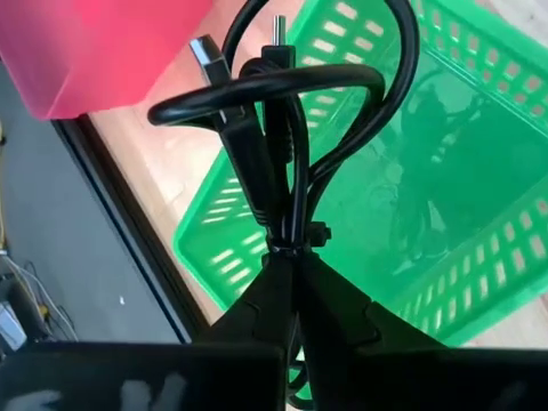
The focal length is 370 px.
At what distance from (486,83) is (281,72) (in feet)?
0.34

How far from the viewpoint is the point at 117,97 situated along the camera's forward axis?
0.771ft

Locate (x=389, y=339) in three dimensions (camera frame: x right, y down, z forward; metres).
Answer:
(0.019, 0.022, 0.061)

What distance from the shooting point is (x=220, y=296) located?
0.18 m

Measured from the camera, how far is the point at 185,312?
0.26 metres

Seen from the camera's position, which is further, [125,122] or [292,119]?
[125,122]

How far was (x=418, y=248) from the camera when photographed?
0.573ft

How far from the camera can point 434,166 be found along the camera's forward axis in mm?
164

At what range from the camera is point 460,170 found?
6.26 inches

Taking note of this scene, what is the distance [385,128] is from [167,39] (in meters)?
0.14

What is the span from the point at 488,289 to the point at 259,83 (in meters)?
0.10

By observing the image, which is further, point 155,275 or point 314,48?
point 155,275

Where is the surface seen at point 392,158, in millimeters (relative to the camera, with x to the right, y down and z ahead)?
(54, -22, 173)

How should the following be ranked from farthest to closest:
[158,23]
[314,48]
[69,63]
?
1. [69,63]
2. [158,23]
3. [314,48]

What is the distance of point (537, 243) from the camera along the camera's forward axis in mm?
120

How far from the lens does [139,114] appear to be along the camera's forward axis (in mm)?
263

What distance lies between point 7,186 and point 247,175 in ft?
9.00

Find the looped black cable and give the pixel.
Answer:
(283,126)
